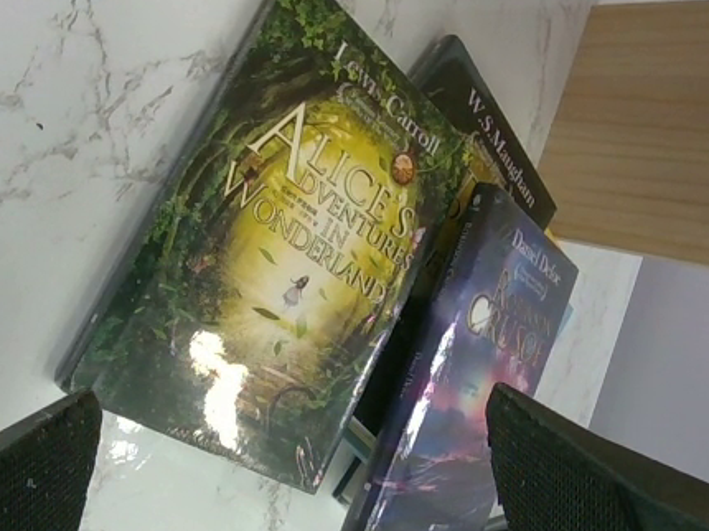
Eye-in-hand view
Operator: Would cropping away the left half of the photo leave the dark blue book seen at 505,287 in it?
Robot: yes
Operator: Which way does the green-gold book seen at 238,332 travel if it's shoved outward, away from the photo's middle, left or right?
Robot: left
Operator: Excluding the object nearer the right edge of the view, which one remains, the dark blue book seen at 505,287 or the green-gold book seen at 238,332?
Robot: the green-gold book
